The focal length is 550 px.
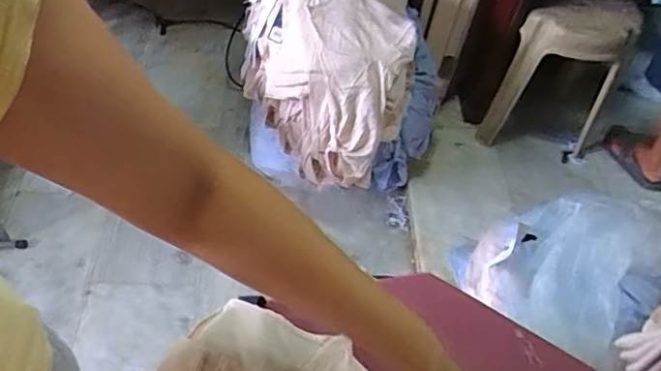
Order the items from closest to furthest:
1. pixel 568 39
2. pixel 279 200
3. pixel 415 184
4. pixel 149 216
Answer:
pixel 149 216 < pixel 279 200 < pixel 568 39 < pixel 415 184

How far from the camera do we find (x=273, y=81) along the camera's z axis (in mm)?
1404

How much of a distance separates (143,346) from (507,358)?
3.378 feet

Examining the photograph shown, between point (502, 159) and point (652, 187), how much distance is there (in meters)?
0.430

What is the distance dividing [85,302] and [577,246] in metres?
1.173

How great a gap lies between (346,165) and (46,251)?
86.2 cm

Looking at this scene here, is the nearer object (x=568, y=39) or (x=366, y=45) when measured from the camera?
(x=366, y=45)

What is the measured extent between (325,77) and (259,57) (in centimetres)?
21.9

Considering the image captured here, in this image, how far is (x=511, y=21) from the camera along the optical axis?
1679 mm

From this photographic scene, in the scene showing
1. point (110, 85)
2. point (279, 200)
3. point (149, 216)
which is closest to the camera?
point (110, 85)

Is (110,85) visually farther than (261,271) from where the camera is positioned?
No

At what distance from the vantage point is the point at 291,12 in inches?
53.79

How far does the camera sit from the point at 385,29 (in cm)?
138.1

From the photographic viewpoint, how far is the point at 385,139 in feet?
4.788

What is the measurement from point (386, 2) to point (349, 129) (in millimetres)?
330

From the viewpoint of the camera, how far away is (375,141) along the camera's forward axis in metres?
1.401

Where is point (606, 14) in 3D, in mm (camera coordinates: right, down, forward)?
(701, -445, 1523)

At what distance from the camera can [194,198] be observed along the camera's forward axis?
35.5 cm

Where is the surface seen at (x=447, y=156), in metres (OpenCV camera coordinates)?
(0.356, -0.093, 1.798)

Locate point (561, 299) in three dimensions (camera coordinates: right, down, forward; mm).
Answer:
(452, 227, 1177)

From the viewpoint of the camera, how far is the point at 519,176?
5.758 ft

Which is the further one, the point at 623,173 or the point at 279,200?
the point at 623,173

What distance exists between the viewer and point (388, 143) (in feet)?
4.971
